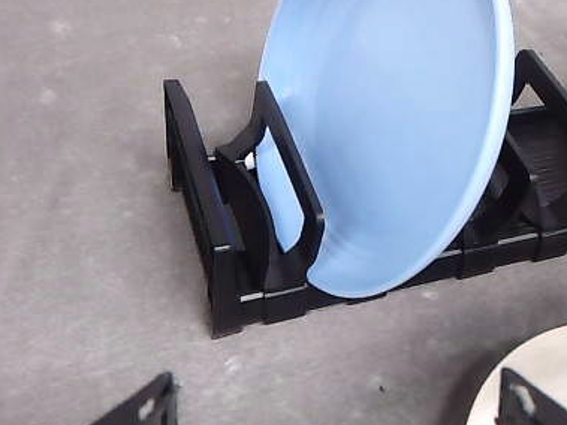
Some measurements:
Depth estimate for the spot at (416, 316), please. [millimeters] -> 391mm.
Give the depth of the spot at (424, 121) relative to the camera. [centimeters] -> 33.3cm.
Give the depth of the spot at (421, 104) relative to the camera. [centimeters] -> 33.7cm.
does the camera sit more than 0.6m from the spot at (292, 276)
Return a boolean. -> False
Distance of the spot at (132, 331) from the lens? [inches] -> 14.6in.
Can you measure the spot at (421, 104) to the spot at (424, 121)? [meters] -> 0.010m.
